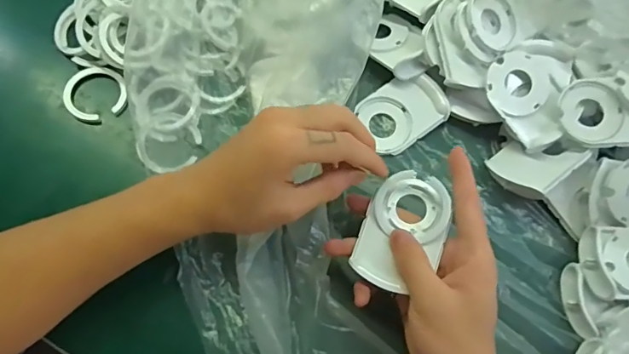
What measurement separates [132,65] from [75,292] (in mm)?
174

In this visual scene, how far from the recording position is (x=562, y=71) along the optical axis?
0.399 m

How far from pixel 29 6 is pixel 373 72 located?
1.049 feet

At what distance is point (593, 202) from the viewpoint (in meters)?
0.382

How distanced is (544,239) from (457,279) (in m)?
0.132

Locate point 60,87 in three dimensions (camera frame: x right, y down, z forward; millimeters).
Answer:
(-215, -76, 401)

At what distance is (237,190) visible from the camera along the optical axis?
0.287m

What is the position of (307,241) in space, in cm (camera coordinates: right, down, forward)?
(-0.5, 4.9, 35.8)

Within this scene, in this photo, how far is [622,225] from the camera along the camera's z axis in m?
0.374

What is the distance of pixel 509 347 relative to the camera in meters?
0.346

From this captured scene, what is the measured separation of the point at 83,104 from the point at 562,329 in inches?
16.93

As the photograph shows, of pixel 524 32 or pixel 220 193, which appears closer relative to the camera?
pixel 220 193

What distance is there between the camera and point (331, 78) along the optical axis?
385 millimetres

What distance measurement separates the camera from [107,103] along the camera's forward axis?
40.1 centimetres

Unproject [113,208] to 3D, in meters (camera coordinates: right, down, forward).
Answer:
(-0.128, 0.020, 0.303)

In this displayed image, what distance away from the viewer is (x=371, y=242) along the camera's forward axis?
32.8cm

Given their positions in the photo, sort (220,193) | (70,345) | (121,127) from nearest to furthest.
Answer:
(220,193) → (70,345) → (121,127)

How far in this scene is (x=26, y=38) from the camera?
41.9cm

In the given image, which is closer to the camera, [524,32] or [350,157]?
[350,157]

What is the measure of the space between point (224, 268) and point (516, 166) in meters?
0.251

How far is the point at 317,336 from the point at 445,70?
0.239 metres

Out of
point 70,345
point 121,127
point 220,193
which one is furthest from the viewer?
point 121,127
